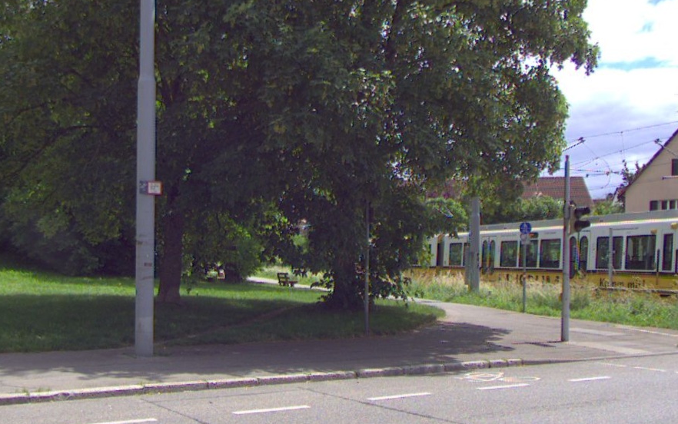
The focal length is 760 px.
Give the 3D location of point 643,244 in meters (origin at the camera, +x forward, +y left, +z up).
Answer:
(28.80, -10.39, -1.18)

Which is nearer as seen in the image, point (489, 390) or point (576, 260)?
point (489, 390)

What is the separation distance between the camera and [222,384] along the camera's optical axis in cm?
973

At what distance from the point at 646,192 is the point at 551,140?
4119 centimetres

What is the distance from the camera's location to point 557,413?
8560 mm

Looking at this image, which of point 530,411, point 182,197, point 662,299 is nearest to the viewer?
point 530,411

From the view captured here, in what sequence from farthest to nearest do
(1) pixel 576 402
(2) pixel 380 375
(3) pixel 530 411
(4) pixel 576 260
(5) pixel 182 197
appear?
(4) pixel 576 260 → (5) pixel 182 197 → (2) pixel 380 375 → (1) pixel 576 402 → (3) pixel 530 411

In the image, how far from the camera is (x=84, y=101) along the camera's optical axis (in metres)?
14.5

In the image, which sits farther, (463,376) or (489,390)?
(463,376)

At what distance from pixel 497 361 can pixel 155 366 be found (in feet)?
19.8

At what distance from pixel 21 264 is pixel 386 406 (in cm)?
2663

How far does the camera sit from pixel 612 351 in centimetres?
1561

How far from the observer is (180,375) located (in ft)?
31.9

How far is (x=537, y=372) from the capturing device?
39.0ft

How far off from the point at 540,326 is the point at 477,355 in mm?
6824

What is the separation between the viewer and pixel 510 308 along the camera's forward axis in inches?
1001

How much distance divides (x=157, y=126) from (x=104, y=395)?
6.27 meters

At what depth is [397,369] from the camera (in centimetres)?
1186

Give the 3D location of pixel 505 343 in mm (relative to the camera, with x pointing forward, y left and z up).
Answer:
(15313, -3139, -2469)

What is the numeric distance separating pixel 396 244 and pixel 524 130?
420 centimetres

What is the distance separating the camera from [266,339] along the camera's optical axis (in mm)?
14001

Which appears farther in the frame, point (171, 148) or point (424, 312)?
point (424, 312)

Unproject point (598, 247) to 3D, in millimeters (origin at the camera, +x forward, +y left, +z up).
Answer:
(34839, -10795, -1563)
